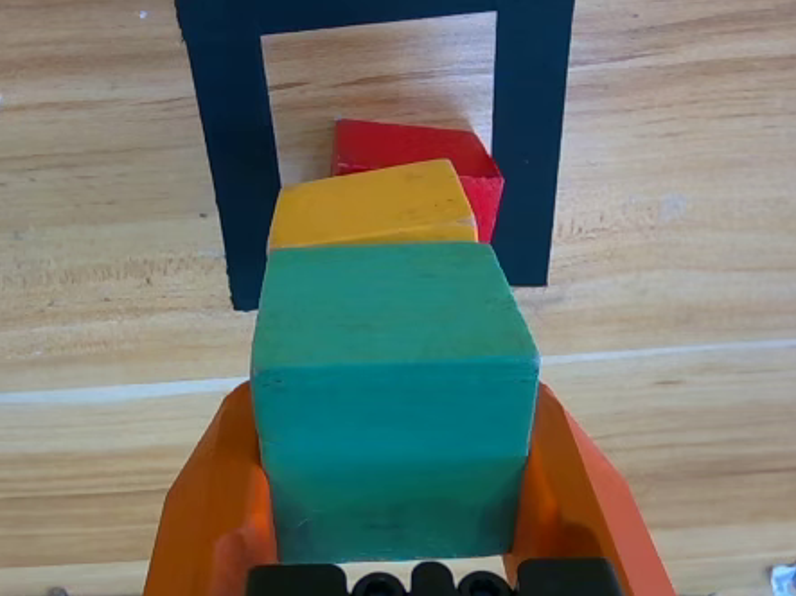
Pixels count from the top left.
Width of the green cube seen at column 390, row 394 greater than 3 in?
No
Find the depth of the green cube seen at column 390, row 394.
10.3 cm
